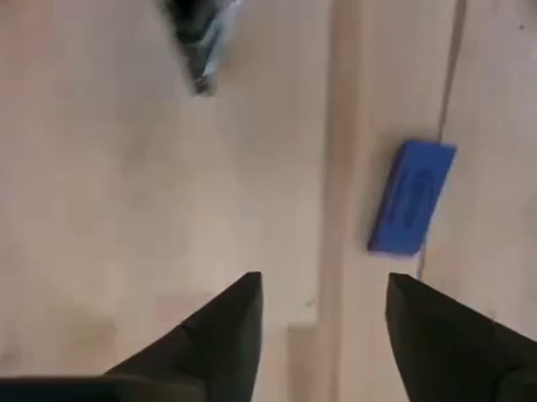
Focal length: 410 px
> In a swap of the blue eraser and the binder clip, is the blue eraser's trip across the image toward the left or right?
left
> Dragging the mouse pointer from the blue eraser to the binder clip in this image, which way would it move, left or right?
left
> Would the binder clip need a longer hook than the blue eraser to pull it in to the camera?
no
